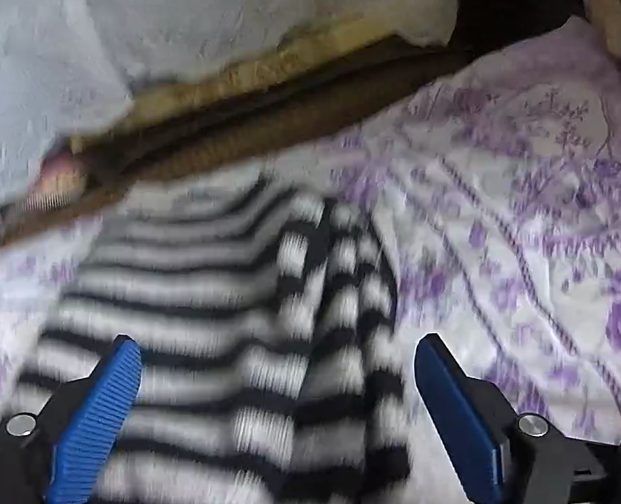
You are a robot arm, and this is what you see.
Tell me the distance from the viewpoint to the point at (543, 49). Answer in cm.
Around 28 cm.
Tell me the distance between the camera and the point at (381, 279). Answer in cm.
Around 19 cm.
Where along the depth axis is the point at (115, 312), counting from the camera in cm?
Around 19 cm.
How far does the camera sit from the point at (505, 56) in cm?
Around 30 cm.
Which object, the point at (403, 96) or the point at (2, 345), has more distance to the camera?
The point at (403, 96).
Measure the straight-line distance from the point at (403, 96) to the point at (115, 312). Answer in cm.
Around 43 cm.
I'd like to know the distance between the point at (291, 110) and the point at (2, 345). Answer in cm.
Around 38 cm.
The point at (291, 110) is how far from the camera in cm?
Around 47 cm.
